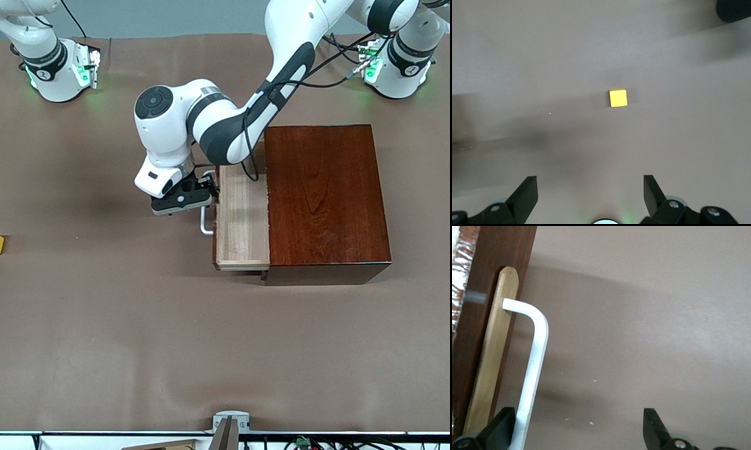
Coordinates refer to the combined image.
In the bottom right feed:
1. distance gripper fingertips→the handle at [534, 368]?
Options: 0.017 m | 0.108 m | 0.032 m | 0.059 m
0.059 m
